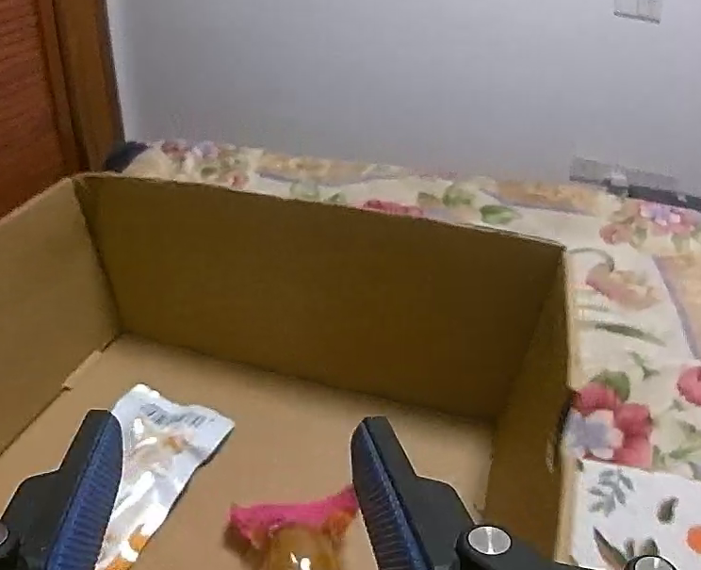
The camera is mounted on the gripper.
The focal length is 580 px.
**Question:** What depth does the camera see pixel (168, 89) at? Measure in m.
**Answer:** around 2.12 metres

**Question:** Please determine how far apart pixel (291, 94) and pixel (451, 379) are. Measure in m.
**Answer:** around 1.88 metres

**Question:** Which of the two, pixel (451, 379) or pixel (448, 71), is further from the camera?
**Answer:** pixel (448, 71)

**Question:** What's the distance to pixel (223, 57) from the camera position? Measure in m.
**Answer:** around 2.01 metres

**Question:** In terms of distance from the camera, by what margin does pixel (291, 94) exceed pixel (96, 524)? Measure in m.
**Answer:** around 1.96 metres

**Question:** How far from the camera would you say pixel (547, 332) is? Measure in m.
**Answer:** around 0.27 metres

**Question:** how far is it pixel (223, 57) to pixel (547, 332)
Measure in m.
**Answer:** around 2.02 metres

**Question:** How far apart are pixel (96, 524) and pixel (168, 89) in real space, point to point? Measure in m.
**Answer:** around 2.29 metres

